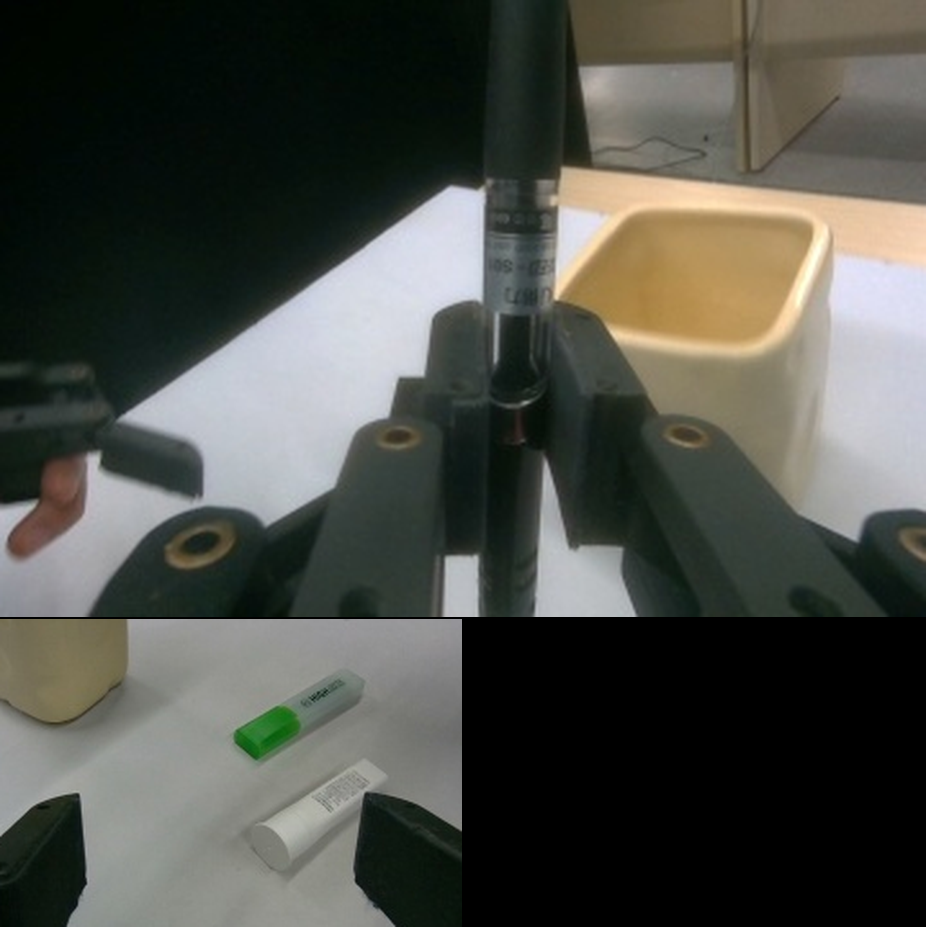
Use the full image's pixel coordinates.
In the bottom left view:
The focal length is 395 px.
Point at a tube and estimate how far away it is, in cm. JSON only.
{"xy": [317, 814], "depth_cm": 21.0}
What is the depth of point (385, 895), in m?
0.09
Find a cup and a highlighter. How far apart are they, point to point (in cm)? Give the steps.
Cup: pixel (42, 634), depth ≈ 21.2 cm
Highlighter: pixel (296, 716), depth ≈ 27.1 cm
Difference across the image ≈ 15.7 cm
Depth difference = 27.1 − 21.2 = 5.9 cm
Straight-line distance = √(difference across the image² + depth difference²) = √(15.7² + 5.9²) = 16.8 cm
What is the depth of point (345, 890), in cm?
21.0
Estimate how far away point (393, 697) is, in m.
0.32
